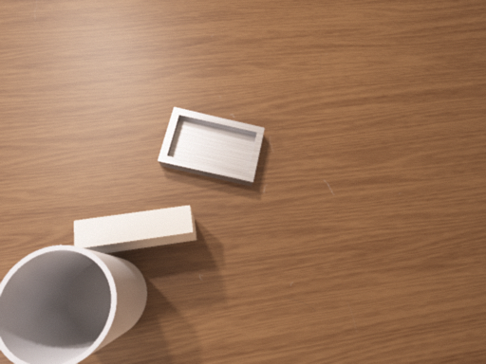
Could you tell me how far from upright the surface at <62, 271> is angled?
1°
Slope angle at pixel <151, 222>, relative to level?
0°
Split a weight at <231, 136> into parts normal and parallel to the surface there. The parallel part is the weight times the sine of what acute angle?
0°
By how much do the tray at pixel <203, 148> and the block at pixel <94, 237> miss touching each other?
1.7 inches
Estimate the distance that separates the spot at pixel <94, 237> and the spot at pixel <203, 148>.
5.1 inches
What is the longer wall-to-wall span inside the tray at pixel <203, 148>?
3.1 inches
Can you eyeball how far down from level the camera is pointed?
73°
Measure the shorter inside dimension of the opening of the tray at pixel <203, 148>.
1.7 inches
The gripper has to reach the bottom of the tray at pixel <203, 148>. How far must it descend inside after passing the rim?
0.4 inches
